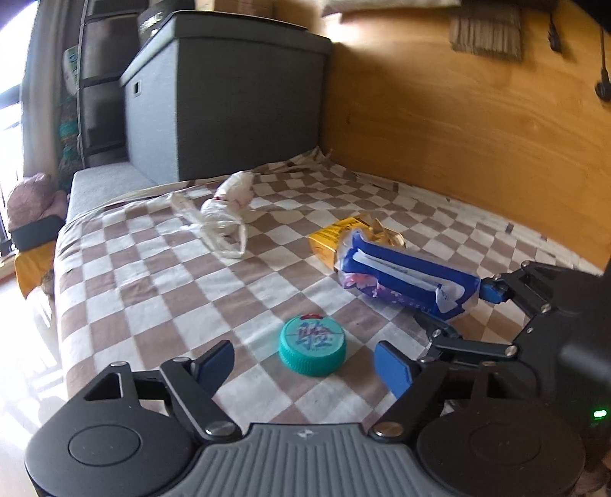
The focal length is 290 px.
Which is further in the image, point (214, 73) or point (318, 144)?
point (318, 144)

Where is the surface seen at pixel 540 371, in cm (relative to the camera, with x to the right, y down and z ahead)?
(12.5, 4.9, 10.6)

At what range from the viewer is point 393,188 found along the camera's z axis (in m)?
0.539

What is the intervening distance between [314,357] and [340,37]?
0.681 meters

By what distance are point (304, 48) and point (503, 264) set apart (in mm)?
564

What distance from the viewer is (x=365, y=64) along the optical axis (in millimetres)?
473

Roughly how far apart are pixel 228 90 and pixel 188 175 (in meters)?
0.176

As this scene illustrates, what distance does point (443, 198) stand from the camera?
47.3 cm

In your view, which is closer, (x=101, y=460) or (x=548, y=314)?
(x=101, y=460)

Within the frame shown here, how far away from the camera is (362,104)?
20.63 inches

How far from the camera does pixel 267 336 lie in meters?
0.214

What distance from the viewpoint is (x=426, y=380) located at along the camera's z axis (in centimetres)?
8.2

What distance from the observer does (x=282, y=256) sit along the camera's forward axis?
0.315 meters

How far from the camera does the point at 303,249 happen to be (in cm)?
33.2

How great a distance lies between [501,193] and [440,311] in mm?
342

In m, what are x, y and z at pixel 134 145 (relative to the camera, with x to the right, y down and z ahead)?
(-0.541, -0.422, 0.713)

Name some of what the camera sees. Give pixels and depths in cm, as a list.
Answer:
- cap (312, 351): 18.6 cm
